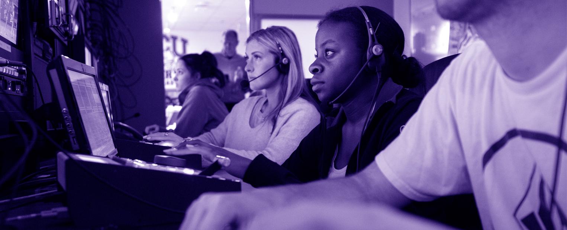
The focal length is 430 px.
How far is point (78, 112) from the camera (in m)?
0.822
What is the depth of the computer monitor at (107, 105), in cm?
157.9
